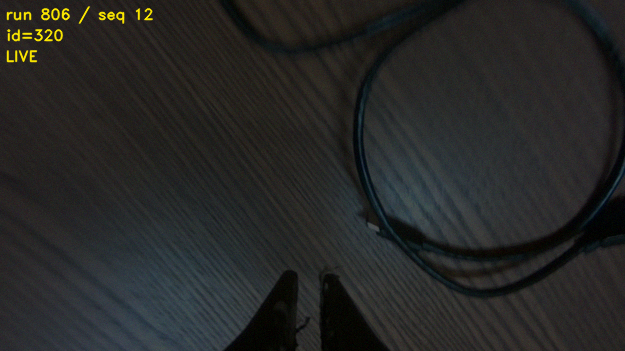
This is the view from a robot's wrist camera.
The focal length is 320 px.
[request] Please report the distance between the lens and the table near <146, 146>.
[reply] about 15.0 cm
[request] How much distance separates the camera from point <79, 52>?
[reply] about 14.2 cm
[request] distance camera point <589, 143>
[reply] about 15.9 cm
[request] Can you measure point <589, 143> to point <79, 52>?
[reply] about 24.9 cm
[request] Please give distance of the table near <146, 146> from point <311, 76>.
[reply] about 8.4 cm
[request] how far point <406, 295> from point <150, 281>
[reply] about 13.2 cm
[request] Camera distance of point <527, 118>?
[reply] about 15.5 cm
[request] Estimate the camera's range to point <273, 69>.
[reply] about 14.7 cm
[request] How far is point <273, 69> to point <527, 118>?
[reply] about 12.6 cm
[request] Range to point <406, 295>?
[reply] about 16.7 cm
